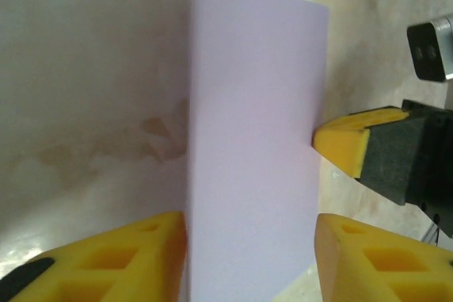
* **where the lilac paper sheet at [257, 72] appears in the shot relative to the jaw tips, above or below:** above
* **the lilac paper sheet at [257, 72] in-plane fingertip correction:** 0.4 centimeters right, 1.8 centimeters up
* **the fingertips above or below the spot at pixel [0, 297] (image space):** above
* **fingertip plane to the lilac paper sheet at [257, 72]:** 9.4 centimeters
